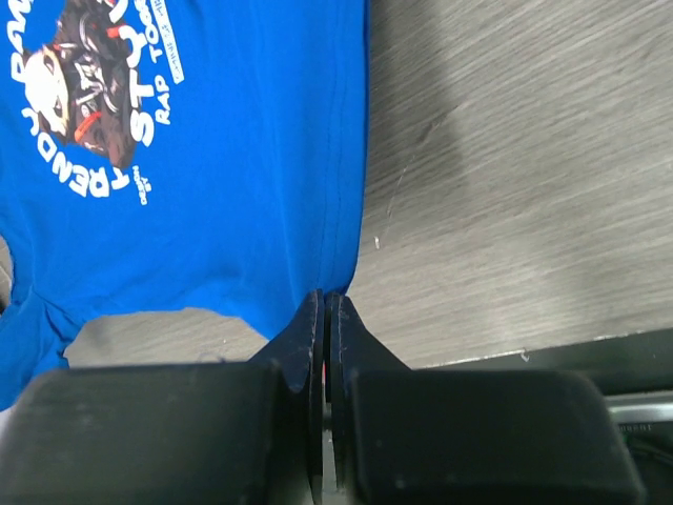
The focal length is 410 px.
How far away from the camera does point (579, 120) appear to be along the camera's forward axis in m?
0.208

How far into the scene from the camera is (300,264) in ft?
0.882

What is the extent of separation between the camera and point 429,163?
0.251 metres

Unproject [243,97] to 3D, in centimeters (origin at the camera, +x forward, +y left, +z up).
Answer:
(28.9, 6.7, 10.9)

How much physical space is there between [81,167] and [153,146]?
0.118 metres

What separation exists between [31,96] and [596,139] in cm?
49.8

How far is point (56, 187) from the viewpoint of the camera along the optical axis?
1.445 feet

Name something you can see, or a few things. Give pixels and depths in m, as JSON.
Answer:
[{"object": "shirt", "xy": [211, 200], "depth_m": 0.332}]

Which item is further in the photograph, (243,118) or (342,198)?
(243,118)

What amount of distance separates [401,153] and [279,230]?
10.5 cm

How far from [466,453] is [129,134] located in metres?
0.397

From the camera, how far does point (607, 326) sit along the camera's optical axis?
22.7cm

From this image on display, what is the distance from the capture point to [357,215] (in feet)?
0.802

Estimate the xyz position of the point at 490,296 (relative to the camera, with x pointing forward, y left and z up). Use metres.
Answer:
(0.254, -0.094, -0.027)

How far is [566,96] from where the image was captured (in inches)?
8.19

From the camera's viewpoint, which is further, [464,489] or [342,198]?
[342,198]

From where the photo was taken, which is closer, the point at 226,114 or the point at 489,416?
the point at 489,416

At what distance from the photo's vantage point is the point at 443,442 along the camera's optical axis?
3.0cm
